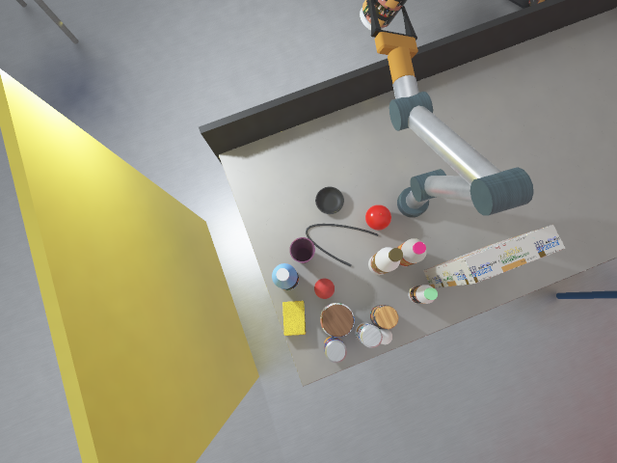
Work out how far the bowl near 329,200 is from the camera's viewpoint. Roughly is fine. Say it as you would aloud. -> one hundred nine centimetres
Is the camera more than 70 centimetres away from the bottle near 285,277? True or false? -> true
What distance is the cup near 302,250 from the camera at? Roughly is fine. Say it as you would aloud. -> one hundred six centimetres
How far into the scene is the ball near 324,288, counting from the camera? Roughly is fine. Say it as you would aloud. -> ninety-nine centimetres
Distance of the surface at 533,79 from the lens? Roughly is fine. Say it as you would aloud. -> one hundred fifteen centimetres
If you stretched a string from the bottle near 285,277 straight to the cup near 302,250, how long would it be? Roughly is fine. Say it as you would aloud. -> twenty centimetres
